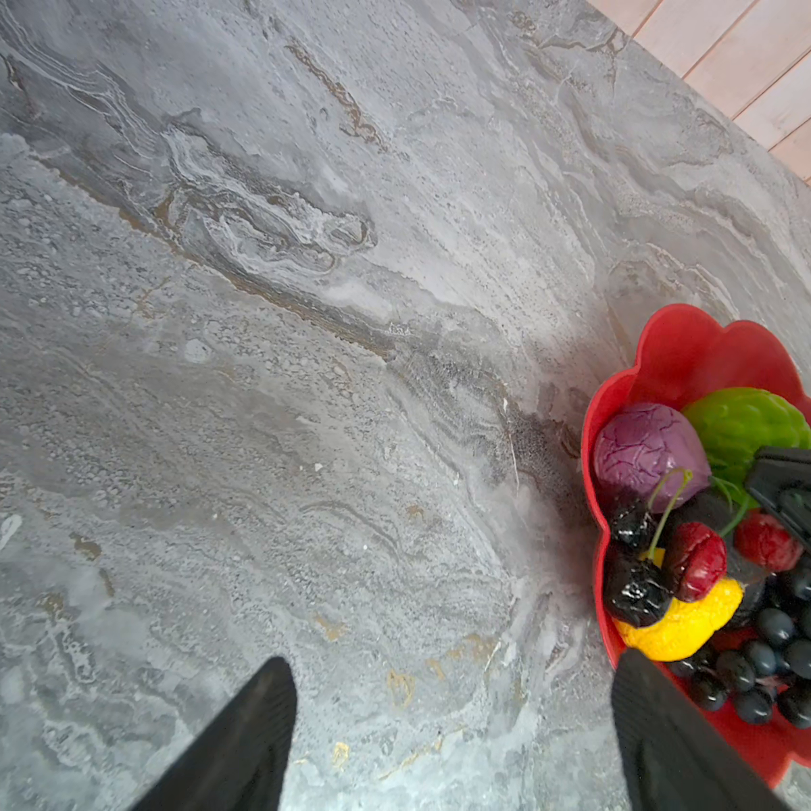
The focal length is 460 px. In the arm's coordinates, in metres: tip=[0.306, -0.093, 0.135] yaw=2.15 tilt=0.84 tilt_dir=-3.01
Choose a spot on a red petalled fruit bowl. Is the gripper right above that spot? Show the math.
Red petalled fruit bowl: at (698, 356)
Going straight down, the gripper lands at: (327, 614)
Offset right in the picture ≈ 0.223 m
Offset up in the picture ≈ 0.138 m
Picture right, in the arm's axes = (cos(yaw), sin(yaw)) = (cos(2.15), sin(2.15)) = (-0.547, 0.837)
Picture up, in the arm's axes = (-sin(yaw), cos(yaw)) = (-0.837, -0.547)
Move = offset right * picture right + offset up * picture up = 0.223 * (-0.547, 0.837) + 0.138 * (-0.837, -0.547) = (-0.237, 0.111) m
Target = tip + move = (0.306, -0.093) + (-0.237, 0.111) = (0.069, 0.018) m
Length of the move = sqrt((-0.237)^2 + 0.111^2) = 0.262 m
Lined up (within 0.02 m)? 0.262 >= 0.02, so no
